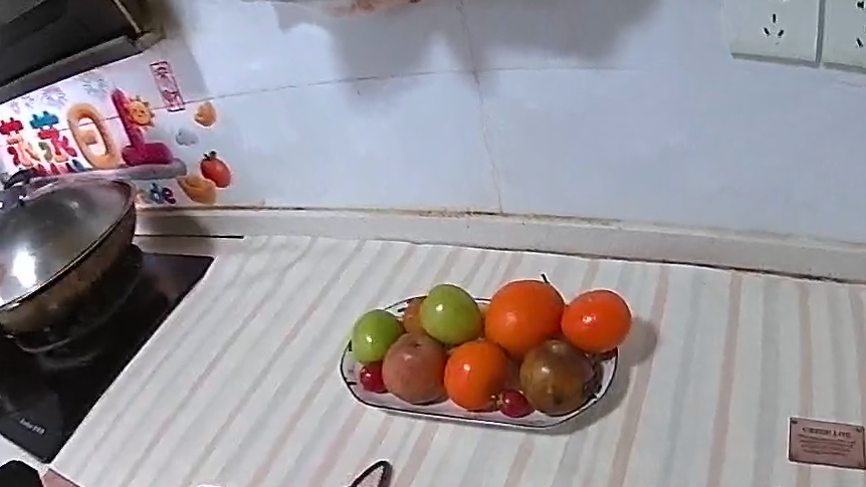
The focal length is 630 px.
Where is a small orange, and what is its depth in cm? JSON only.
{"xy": [595, 323], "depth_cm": 53.8}
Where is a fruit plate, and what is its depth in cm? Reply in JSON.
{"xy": [444, 410], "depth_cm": 56.9}
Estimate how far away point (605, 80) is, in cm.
57.9
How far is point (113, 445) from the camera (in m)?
0.612
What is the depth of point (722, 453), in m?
0.496
